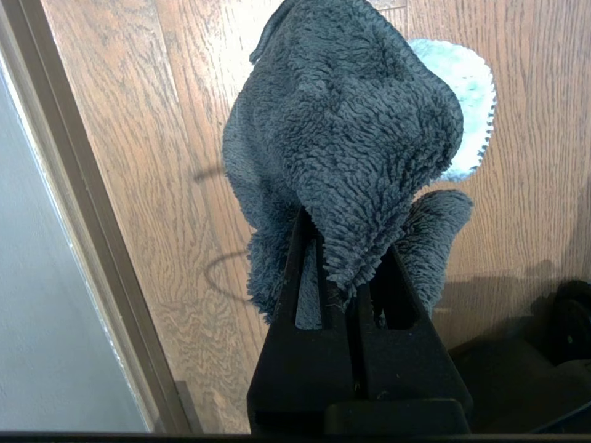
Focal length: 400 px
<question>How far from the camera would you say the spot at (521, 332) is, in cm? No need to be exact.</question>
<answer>56</answer>
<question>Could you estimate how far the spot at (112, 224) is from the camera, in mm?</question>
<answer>506</answer>
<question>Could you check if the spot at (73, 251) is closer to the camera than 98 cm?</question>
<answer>yes</answer>
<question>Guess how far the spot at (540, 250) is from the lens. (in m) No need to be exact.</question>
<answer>0.51</answer>
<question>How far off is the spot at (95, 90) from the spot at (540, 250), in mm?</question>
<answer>574</answer>
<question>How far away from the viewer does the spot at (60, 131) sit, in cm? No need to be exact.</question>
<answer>43</answer>
